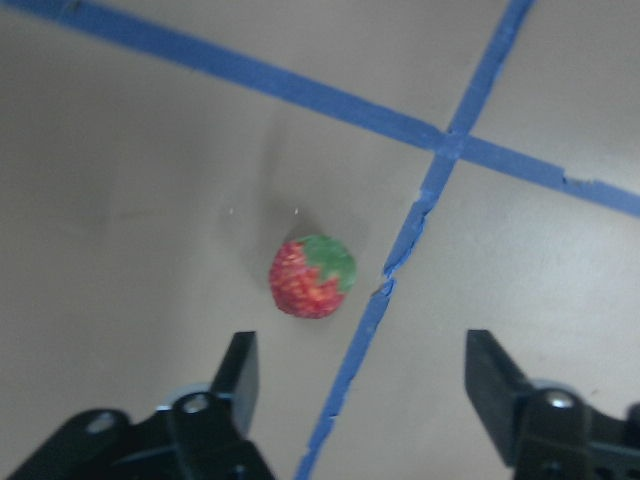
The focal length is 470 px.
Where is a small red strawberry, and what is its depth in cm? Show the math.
Position in the image: (312, 275)
Opposite edges: (297, 316), (326, 236)
Span in pixels = sqrt((326 - 297)^2 + (316 - 236)^2) = 85 px
Actual span ≈ 3.5 cm
Distance from the camera = focal length * actual span / span in pixels = 470 * 3.5 / 85 = 19.4 cm
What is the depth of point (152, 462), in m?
0.098
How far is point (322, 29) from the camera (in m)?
0.156
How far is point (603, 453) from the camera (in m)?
0.096
